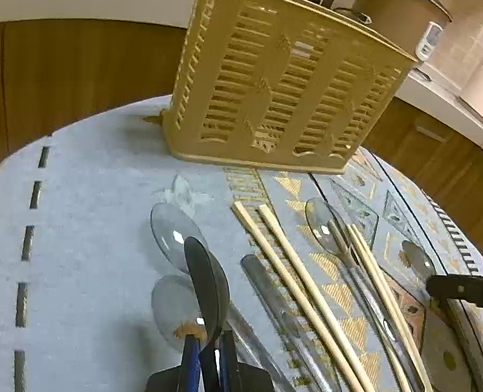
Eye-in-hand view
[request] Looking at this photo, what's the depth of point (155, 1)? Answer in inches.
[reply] About 12.4 in from the camera.
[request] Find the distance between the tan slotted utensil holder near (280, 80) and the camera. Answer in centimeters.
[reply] Roughly 23.0 cm from the viewpoint.
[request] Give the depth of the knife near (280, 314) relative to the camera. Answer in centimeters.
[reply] Around 18.7 cm.
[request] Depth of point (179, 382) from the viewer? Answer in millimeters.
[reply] Close to 82 mm.
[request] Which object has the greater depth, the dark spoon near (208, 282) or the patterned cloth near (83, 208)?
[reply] The farther one is the patterned cloth.
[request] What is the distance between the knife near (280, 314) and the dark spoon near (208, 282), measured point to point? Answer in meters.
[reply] ~0.077 m
